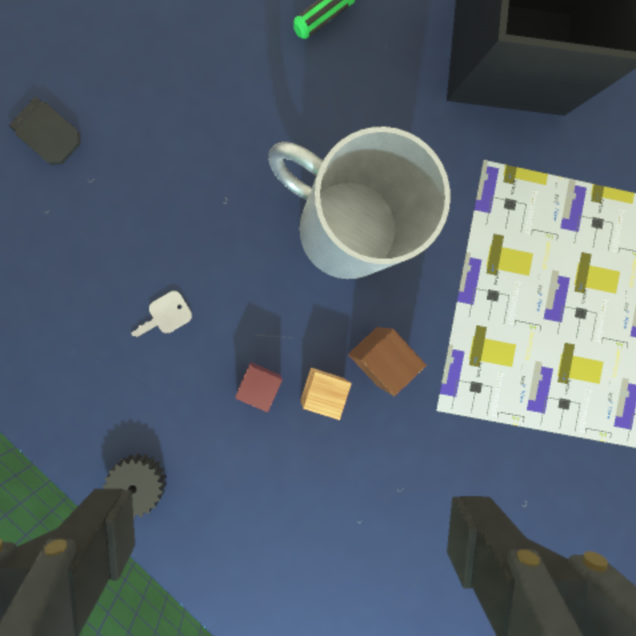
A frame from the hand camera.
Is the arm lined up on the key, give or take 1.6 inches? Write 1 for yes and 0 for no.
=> 0
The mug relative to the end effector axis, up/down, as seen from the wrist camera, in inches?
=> up: 4.0
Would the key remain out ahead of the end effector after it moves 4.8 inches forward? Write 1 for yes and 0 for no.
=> 1
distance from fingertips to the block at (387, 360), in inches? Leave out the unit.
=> 7.9
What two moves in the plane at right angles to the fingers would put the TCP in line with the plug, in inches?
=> left: 7.5, up: 6.0
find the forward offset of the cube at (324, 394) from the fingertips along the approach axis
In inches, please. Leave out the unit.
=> 7.9
